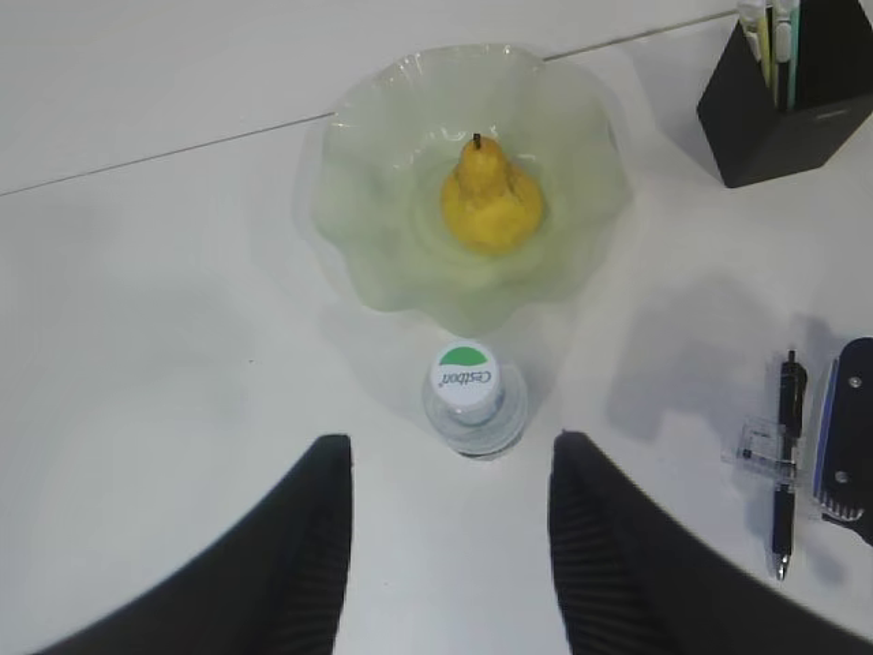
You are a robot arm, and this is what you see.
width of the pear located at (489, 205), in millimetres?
I'd say 72 millimetres.
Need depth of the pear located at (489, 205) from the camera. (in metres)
Maybe 0.448 metres.
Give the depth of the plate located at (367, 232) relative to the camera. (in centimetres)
It's roughly 49.1 centimetres from the lens.
